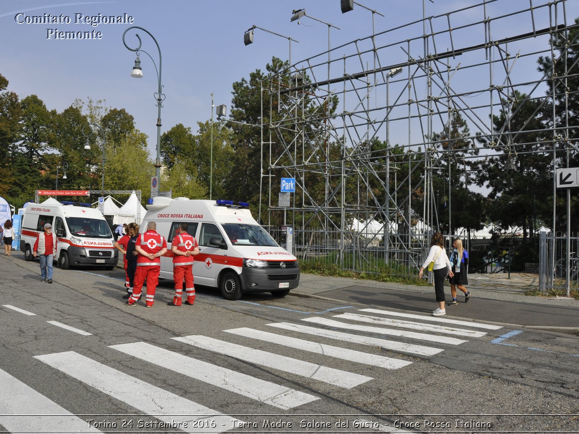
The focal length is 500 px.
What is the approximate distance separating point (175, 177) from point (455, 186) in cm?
3262

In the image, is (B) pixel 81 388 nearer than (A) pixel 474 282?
Yes

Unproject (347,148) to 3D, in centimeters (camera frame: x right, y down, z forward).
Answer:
(236, -280, 2055)

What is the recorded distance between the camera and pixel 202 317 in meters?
9.15

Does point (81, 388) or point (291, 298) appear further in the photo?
point (291, 298)

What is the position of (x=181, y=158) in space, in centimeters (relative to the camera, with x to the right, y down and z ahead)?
(-1448, -784, 6768)

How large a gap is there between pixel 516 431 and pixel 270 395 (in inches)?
85.6

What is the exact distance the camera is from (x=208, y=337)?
24.6 ft

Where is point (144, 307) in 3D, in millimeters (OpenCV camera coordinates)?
(-2883, 1799, 10054)

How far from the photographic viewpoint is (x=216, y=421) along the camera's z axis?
13.7 feet

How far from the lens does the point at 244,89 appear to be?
37092 millimetres

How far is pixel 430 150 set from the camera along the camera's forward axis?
1606 cm

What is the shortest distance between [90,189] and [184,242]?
171 feet

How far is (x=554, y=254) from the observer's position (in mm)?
12909

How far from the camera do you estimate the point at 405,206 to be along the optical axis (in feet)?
73.1

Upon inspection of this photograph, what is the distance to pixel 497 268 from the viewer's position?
998 inches

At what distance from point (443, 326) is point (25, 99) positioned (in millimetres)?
63918

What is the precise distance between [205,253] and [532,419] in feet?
28.4

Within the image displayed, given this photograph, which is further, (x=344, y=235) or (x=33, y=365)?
(x=344, y=235)

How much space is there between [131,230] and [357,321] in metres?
5.69

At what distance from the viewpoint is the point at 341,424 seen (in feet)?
13.8

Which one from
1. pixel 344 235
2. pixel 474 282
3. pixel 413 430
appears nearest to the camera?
pixel 413 430

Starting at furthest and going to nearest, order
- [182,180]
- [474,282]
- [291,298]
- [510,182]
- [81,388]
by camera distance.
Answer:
[182,180], [510,182], [474,282], [291,298], [81,388]
